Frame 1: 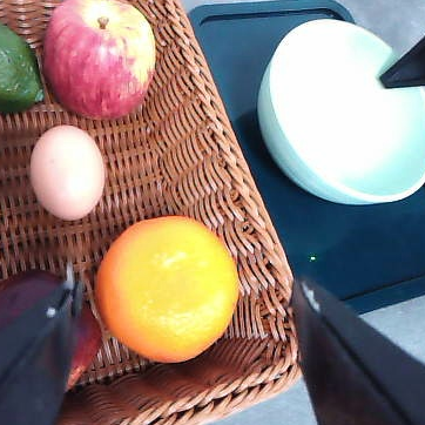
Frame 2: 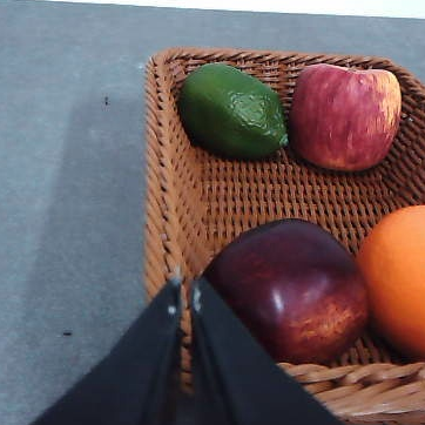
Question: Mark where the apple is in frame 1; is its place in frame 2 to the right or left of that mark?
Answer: Right

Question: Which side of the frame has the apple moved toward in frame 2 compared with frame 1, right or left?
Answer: Right

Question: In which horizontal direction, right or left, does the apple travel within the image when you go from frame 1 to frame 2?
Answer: Right

